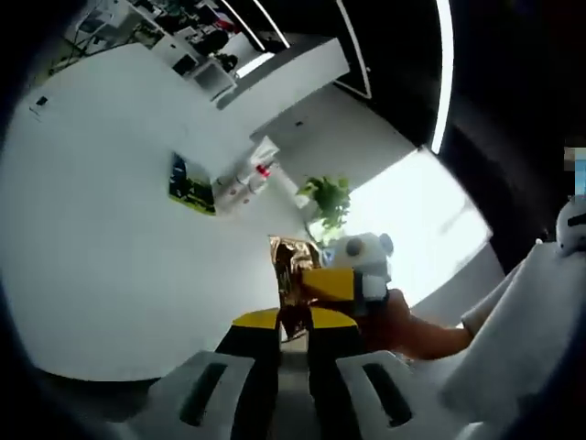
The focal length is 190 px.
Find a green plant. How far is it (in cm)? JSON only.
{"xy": [330, 194], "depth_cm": 116.8}
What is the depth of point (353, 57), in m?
2.33
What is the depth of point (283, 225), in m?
0.78
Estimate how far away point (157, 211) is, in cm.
24.7
